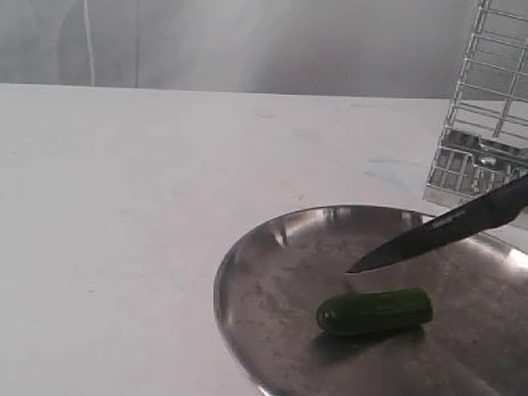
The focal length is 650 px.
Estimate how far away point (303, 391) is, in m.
0.36
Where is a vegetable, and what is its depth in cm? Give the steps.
Location: (352, 314)
Edges: (372, 294), (376, 332)
Apparent size = √((376 - 372)² + (332 - 294)²) = 38 px
True size ≈ 2.4 cm
Depth = focal length · true size / apparent size = 650 · 2.4 / 38 = 41.1 cm
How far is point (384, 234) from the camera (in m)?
0.51
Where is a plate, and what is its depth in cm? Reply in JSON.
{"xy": [508, 387], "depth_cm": 38.9}
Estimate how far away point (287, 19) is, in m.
0.77
